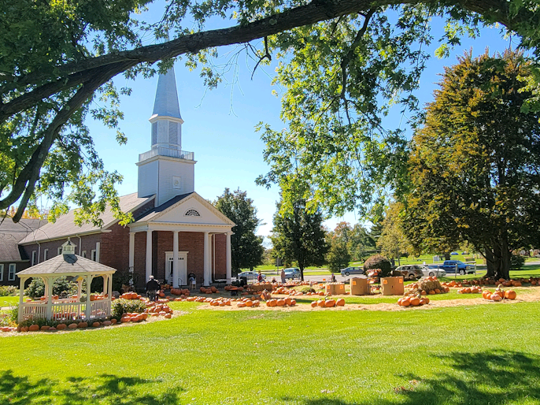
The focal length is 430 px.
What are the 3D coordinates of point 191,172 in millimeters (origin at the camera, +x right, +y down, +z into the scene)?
(-5911, -2342, 33227)

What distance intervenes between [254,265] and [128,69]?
37107 mm

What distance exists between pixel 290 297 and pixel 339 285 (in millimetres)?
2552

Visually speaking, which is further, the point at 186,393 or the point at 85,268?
the point at 85,268

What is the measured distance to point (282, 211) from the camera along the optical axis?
9.23 meters

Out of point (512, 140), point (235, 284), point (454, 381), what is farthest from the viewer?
point (235, 284)

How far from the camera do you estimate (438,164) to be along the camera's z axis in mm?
24306

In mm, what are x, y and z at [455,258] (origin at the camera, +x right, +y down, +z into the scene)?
(32325, 9655, 73180)

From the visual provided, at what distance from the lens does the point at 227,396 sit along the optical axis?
559 centimetres

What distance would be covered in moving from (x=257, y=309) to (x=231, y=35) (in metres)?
13.3

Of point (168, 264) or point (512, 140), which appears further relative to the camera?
point (168, 264)

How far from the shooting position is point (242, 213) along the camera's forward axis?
4334cm

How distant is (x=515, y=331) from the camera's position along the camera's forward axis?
9.16m

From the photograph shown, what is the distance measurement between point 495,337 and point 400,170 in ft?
13.0

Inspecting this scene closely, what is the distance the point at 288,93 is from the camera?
383 inches

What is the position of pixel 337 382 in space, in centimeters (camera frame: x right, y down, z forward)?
(93, 244, 592)

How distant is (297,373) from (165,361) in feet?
9.49

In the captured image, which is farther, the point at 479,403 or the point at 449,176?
the point at 449,176

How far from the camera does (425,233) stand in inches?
978

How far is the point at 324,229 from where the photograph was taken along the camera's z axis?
3699cm

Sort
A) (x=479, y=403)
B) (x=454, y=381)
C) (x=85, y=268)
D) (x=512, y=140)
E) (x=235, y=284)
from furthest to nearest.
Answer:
(x=235, y=284), (x=512, y=140), (x=85, y=268), (x=454, y=381), (x=479, y=403)

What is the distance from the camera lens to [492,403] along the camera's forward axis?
4753 millimetres

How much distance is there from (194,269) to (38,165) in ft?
87.2
